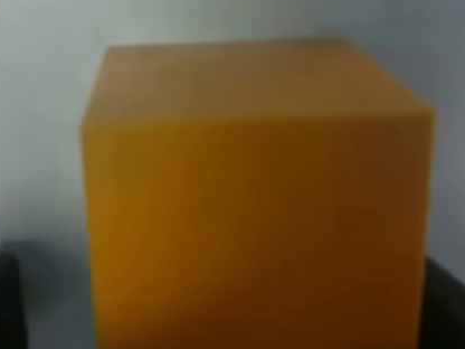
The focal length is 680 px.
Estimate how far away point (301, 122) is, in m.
0.084
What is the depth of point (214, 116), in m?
0.084
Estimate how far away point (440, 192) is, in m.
0.121
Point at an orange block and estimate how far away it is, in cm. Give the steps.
Location: (257, 171)
Opposite edges: (88, 207), (427, 207)
Size in the image = 427 − 88 = 339 px
Real size ≈ 4.3 cm
Distance from the camera = focal length × real size ÷ size in the image = 680 × 4.3 ÷ 339 = 8.6 cm
